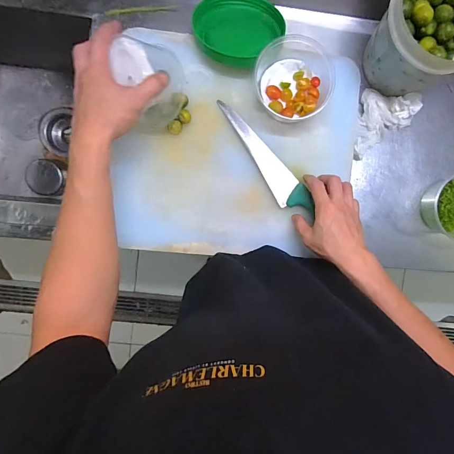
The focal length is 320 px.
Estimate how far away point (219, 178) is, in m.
0.49
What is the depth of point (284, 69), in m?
0.45
